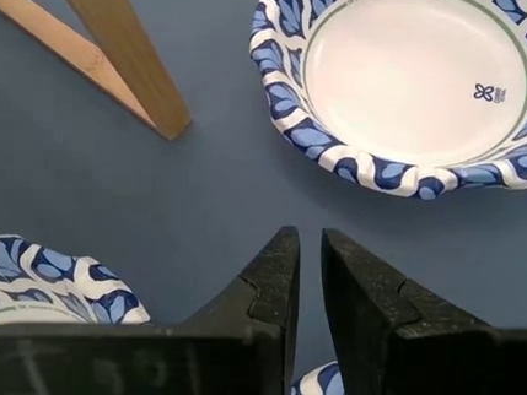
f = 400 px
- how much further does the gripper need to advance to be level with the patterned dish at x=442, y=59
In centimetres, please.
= 15.7
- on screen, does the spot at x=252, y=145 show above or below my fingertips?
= above
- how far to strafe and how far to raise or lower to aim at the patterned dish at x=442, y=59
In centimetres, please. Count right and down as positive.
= (+9.2, -3.7)
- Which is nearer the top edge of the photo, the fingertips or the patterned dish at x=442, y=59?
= the patterned dish at x=442, y=59
